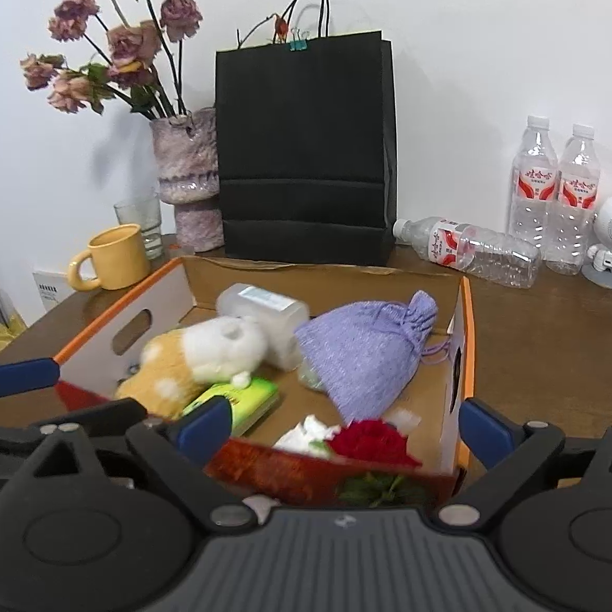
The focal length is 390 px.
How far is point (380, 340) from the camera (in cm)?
31.5
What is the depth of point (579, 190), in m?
0.453
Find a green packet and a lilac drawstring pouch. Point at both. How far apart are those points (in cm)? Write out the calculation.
Green packet: at (254, 401), depth ≈ 28.7 cm
Lilac drawstring pouch: at (365, 348), depth ≈ 30.9 cm
Gap across the image ≈ 9.3 cm
Depth gap = 30.9 - 28.7 = 2.2 cm
Straight-line distance = sqrt(gap across the image^2 + depth gap^2) = sqrt(9.3^2 + 2.2^2) = 9.6 cm
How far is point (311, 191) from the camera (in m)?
0.516
